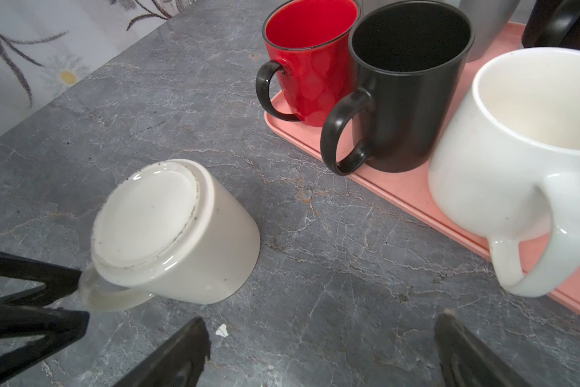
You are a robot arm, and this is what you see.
Taken left-right from the claw, the red cup is located 0.01 meters left.
Along the tool axis, the handle near (568, 248) sits beyond the tool tip by 0.02 meters.
In the left-right direction, the mug near (500, 179) is displaced from the claw by 0.10 meters right.
From the hand's current position, the handle near (568, 248) is to the right.
